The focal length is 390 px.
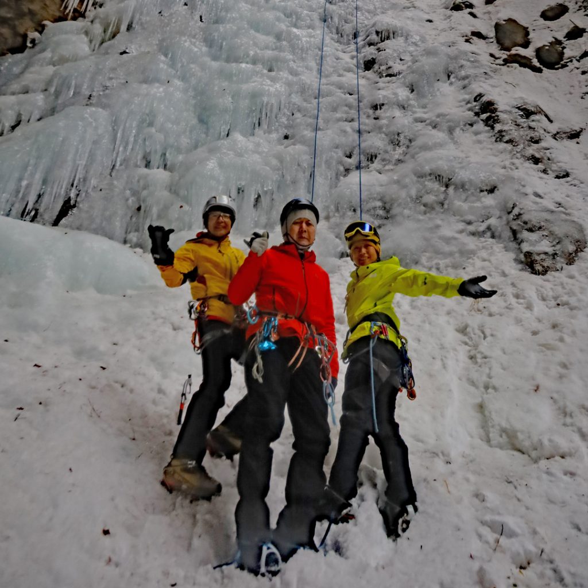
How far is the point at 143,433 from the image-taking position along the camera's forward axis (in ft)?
9.20

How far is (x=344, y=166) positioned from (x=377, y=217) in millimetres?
1337

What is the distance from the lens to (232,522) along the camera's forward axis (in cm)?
228

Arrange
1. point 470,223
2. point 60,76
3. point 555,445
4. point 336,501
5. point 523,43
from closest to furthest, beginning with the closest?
point 336,501, point 555,445, point 470,223, point 60,76, point 523,43

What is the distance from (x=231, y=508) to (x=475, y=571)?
4.48 ft

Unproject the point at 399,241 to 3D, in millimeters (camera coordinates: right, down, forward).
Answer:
(1412, -704, 5289)

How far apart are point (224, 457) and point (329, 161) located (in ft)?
16.8

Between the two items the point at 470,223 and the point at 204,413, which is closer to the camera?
the point at 204,413

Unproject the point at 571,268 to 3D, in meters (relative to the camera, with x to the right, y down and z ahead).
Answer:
(3.01, -0.28, 4.28)

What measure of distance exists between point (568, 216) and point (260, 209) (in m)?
4.07

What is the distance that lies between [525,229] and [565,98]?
4.07m

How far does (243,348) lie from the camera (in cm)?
282

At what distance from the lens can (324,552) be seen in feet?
7.02

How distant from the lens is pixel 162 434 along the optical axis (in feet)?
9.33

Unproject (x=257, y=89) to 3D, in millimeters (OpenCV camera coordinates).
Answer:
(-657, -3689, 7113)

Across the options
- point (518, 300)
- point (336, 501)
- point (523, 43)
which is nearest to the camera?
point (336, 501)

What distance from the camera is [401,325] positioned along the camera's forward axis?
4375mm

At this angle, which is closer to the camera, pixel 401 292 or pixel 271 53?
pixel 401 292

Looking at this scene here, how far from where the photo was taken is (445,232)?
5164 millimetres

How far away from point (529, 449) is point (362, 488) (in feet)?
4.19

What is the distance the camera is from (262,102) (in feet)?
23.1

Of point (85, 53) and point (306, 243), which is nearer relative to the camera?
point (306, 243)

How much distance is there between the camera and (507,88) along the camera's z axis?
6879 mm
